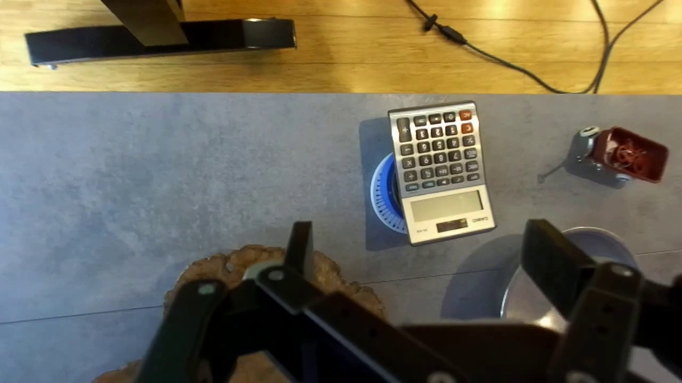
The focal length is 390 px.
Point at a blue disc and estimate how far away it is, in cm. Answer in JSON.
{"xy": [381, 192], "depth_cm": 44.5}
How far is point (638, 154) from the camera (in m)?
0.489
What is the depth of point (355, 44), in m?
1.213
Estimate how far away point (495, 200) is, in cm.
49.3
